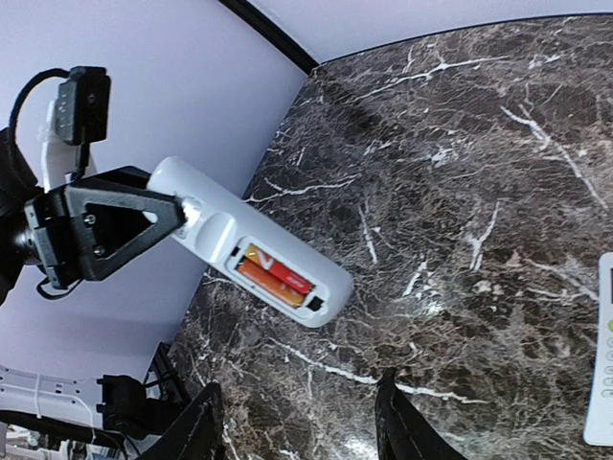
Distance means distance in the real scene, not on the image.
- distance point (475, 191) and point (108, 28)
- 66.1cm
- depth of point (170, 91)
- 57.2cm
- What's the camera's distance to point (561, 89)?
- 24.8cm
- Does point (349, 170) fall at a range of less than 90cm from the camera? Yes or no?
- yes
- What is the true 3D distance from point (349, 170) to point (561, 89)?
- 29.7cm
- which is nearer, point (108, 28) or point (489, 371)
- point (489, 371)
